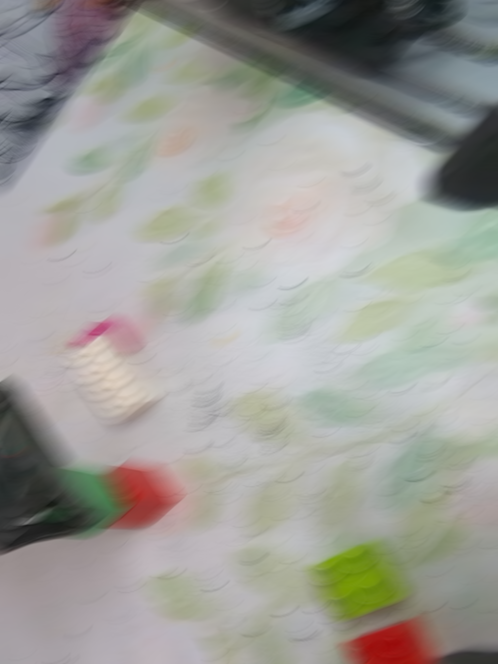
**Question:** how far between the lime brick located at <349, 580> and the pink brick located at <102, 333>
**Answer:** 23.8 cm

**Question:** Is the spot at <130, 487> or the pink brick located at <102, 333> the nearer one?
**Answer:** the spot at <130, 487>

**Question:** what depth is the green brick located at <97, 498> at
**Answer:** 26.2 cm

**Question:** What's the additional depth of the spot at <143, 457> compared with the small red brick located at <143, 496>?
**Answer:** 4.9 cm

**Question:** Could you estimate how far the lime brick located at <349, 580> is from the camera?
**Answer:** 22.2 cm

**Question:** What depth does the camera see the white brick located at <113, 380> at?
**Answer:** 34.1 cm

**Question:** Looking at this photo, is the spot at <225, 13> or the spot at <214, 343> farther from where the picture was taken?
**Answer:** the spot at <225, 13>

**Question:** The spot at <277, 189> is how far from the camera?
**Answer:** 36.4 cm

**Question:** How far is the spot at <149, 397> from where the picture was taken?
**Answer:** 34.0 cm

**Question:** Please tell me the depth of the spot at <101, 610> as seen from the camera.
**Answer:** 30.2 cm

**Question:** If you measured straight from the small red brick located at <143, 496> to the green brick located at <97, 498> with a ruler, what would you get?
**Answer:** 3.2 cm

